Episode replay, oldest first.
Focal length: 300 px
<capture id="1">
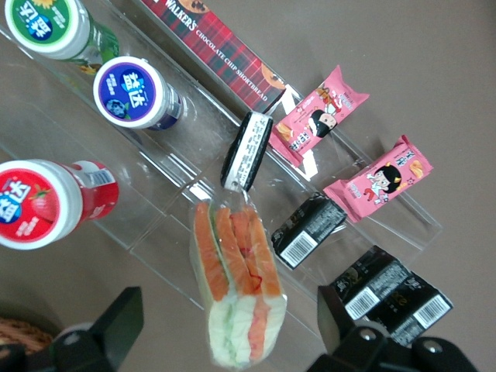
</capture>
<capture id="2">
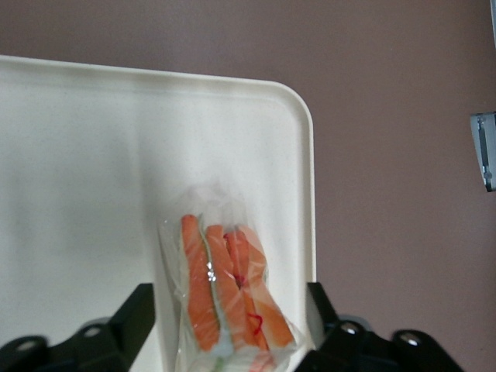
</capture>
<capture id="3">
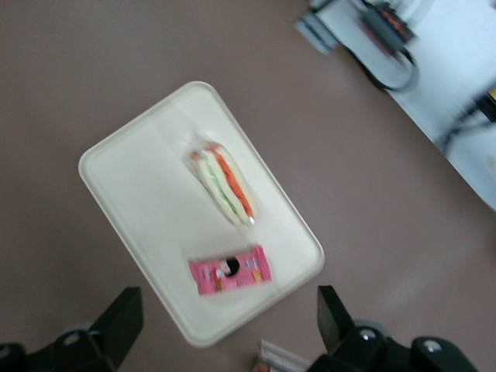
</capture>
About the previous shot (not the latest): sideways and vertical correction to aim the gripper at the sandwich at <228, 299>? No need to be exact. left 0 cm and down 1 cm
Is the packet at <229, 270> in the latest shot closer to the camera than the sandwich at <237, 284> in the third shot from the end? no
